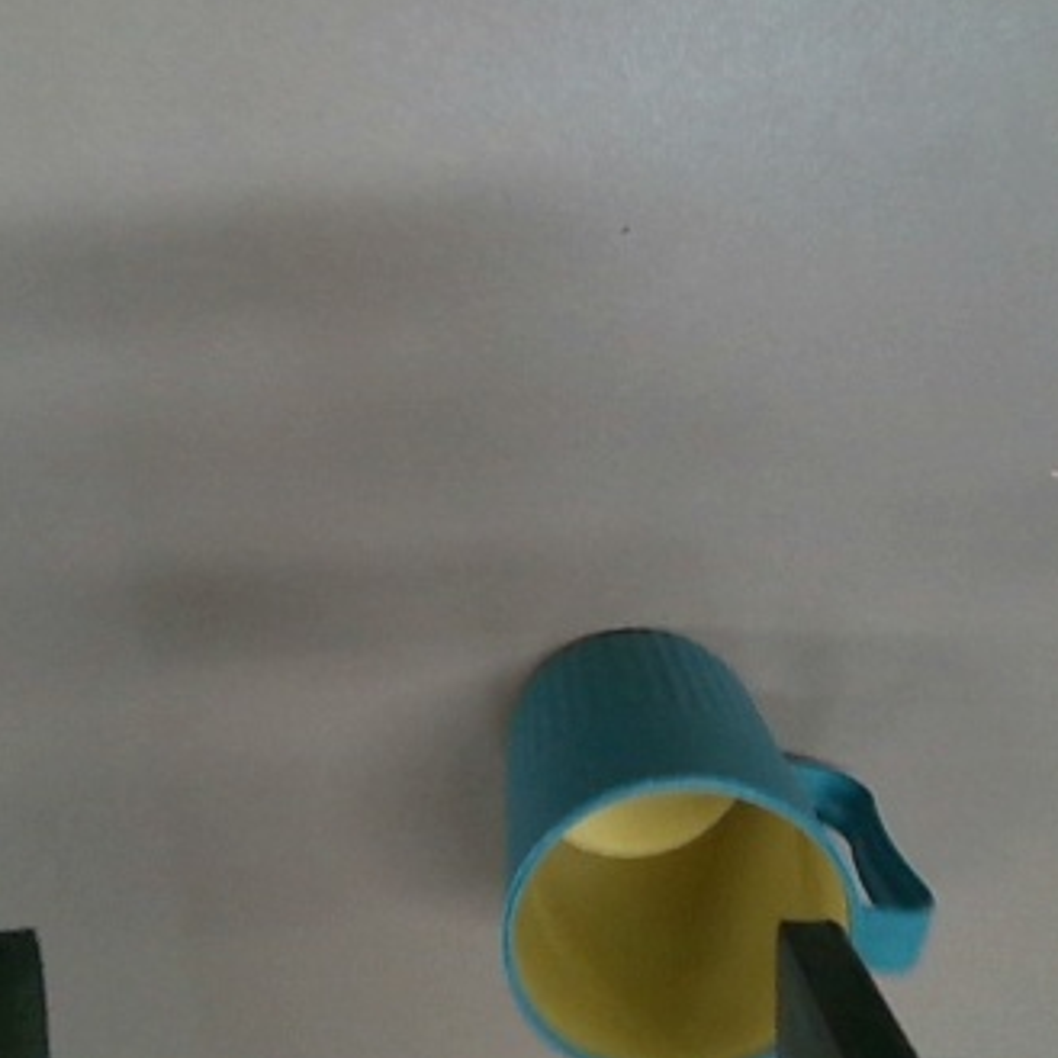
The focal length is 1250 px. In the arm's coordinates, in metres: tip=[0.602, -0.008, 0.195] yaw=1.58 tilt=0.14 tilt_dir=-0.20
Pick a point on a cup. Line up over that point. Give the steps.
Cup: pixel (667, 834)
Spot straight below the gripper: (467, 536)
Error right in the picture ≈ 0.057 m
Error up in the picture ≈ -0.094 m
Picture right, in the arm's axes = (cos(yaw), sin(yaw)) = (cos(1.58), sin(1.58)) = (-0.009, 1.000)
Picture up, in the arm's axes = (-sin(yaw), cos(yaw)) = (-1.000, -0.009)
Move = error right × picture right + error up × picture up = 0.057 × (-0.009, 1.000) + (-0.094) × (-1.000, -0.009) = (0.093, 0.058) m
Target = tip + move = (0.602, -0.008) + (0.093, 0.058) = (0.695, 0.050) m
Distance to move = √(0.093² + 0.058²) = 0.110 m
Already lined up (within 0.02 m)? 0.110 ≥ 0.02, so no
